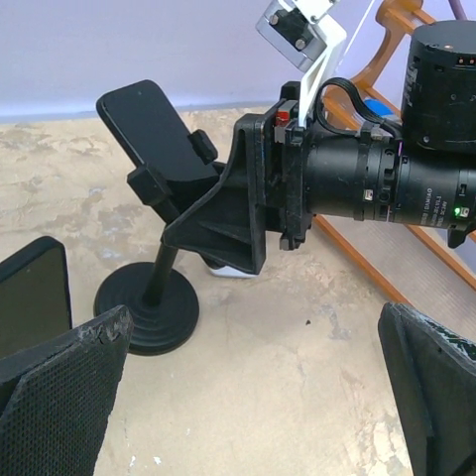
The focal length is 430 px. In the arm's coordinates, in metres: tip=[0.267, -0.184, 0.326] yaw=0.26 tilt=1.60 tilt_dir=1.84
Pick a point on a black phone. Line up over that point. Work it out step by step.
Black phone: pixel (12, 311)
Where the gripper would land: below the image
Offset right in the image ≈ -0.116 m
Offset up in the image ≈ 0.073 m
Image right, in the arm's axes = (cos(yaw), sin(yaw)) = (cos(0.26), sin(0.26)) = (0.966, 0.257)
Image up, in the arm's axes = (-sin(yaw), cos(yaw)) = (-0.257, 0.966)
Move = offset right · image right + offset up · image up = -0.116 · (0.966, 0.257) + 0.073 · (-0.257, 0.966) = (-0.131, 0.041) m
New position = tip + move = (0.267, -0.184) + (-0.131, 0.041) = (0.136, -0.143) m
Length of the move = √((-0.131)² + 0.041²) = 0.137 m
Lined up to begin with (within 0.02 m)? 0.137 ≥ 0.02, so no
